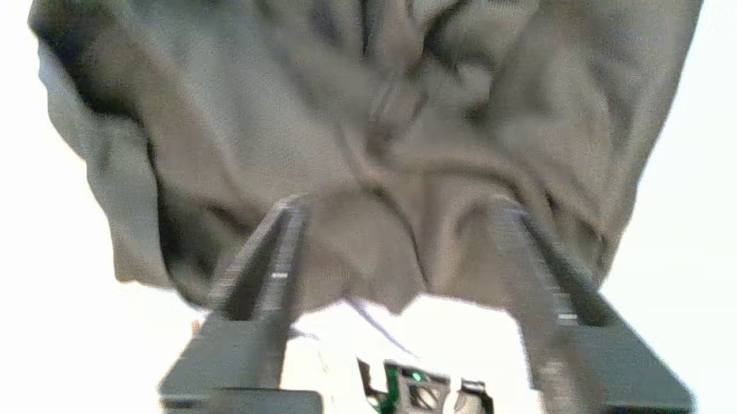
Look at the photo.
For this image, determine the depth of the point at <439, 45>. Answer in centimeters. approximately 25.5 cm
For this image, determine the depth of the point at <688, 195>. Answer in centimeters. approximately 24.4 cm
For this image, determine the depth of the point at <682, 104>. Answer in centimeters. approximately 22.8 cm
